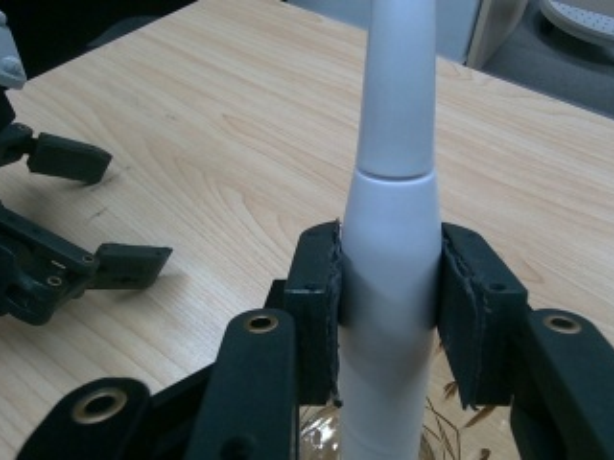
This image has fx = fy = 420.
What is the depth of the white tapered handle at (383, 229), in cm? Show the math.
Actual size ≈ 2.2 cm
Endpoints: (340, 229), (440, 230)
Size in the image = √((440 − 340)² + (230 − 229)²) = 100 px
Depth = focal length × actual size / size in the image = 420 × 2.2 / 100 = 9.2 cm
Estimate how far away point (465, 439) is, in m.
0.19
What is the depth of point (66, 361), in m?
0.20
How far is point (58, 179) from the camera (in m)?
0.27
